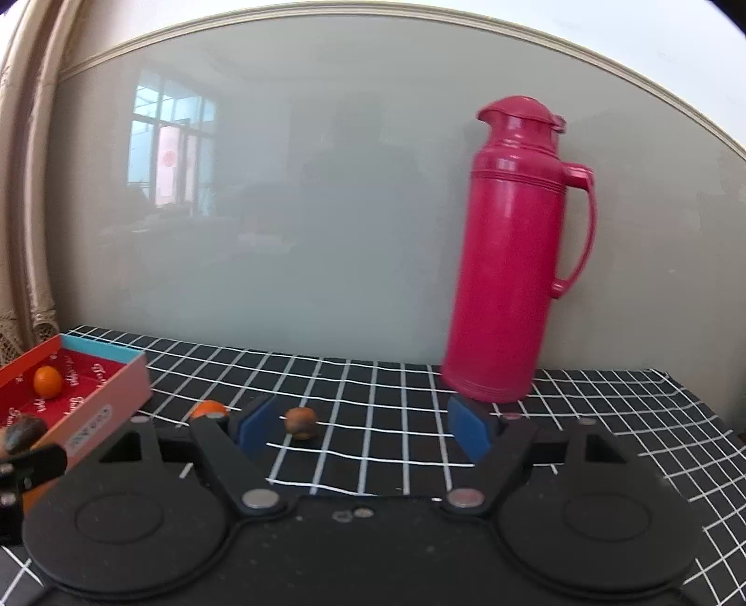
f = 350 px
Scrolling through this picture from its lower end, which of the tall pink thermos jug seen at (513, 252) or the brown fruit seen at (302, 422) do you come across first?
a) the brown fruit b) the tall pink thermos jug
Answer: a
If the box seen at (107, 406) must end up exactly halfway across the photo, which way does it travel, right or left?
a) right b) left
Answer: a
